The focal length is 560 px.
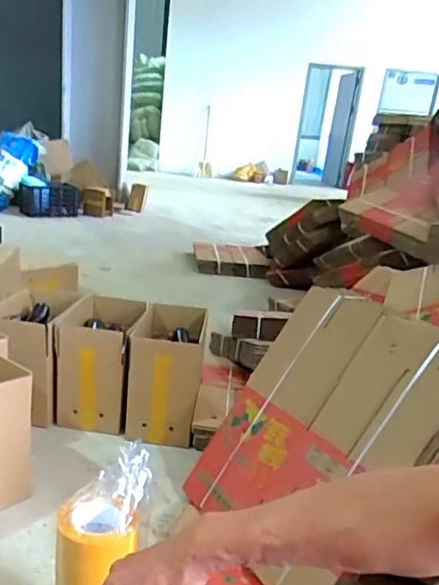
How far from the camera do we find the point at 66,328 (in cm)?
162.5

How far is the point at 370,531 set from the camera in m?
0.439

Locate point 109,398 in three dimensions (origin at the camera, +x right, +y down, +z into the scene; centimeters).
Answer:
(-34.4, 33.2, 169.7)

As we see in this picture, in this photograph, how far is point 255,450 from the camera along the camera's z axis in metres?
1.357

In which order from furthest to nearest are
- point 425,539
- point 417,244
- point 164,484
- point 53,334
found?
point 417,244
point 53,334
point 164,484
point 425,539

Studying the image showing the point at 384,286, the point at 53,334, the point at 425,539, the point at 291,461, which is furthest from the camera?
the point at 384,286

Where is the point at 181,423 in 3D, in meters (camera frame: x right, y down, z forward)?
(-0.117, 0.406, 1.685)

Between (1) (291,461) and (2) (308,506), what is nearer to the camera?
(2) (308,506)

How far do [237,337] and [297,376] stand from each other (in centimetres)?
86.2

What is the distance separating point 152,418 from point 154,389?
9.8 cm

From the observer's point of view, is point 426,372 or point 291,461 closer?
point 426,372

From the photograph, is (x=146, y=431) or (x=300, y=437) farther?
(x=146, y=431)

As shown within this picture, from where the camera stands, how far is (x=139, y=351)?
1.603 m

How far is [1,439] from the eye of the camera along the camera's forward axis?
125.9 centimetres

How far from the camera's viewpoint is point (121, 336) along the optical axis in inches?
63.84

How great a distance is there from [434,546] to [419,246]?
6.667ft

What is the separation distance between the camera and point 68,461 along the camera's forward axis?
1595mm

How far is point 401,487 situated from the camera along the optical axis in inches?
17.68

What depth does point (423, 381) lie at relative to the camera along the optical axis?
44.44 inches

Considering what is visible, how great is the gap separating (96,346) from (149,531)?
579 mm

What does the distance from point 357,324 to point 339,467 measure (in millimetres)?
347

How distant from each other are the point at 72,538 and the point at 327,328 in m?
0.811

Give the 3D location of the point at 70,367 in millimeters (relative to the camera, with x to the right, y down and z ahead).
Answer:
(-458, 232, 1670)
